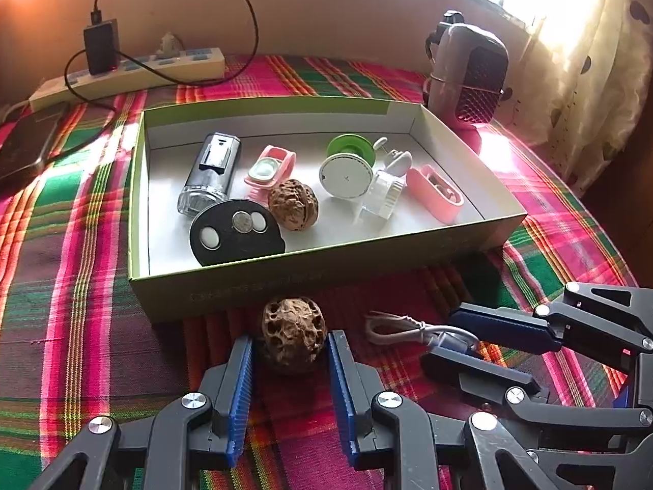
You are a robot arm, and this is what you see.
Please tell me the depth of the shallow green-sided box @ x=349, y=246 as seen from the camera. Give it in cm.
13
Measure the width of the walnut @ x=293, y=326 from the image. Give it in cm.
2
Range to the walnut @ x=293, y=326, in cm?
11
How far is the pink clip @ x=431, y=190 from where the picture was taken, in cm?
20
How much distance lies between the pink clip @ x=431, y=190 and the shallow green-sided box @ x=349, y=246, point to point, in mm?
109
